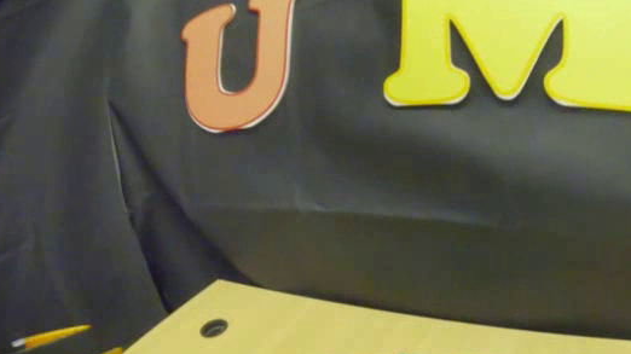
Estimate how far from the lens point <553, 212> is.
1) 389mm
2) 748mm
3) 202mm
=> 1
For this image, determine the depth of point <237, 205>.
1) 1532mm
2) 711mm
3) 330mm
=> 2
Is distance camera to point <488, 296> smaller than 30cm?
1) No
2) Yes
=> 1
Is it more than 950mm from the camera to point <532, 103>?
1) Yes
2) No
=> 2
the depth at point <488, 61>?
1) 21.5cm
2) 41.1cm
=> 2
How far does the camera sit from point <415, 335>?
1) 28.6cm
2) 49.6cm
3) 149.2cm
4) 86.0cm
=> 2
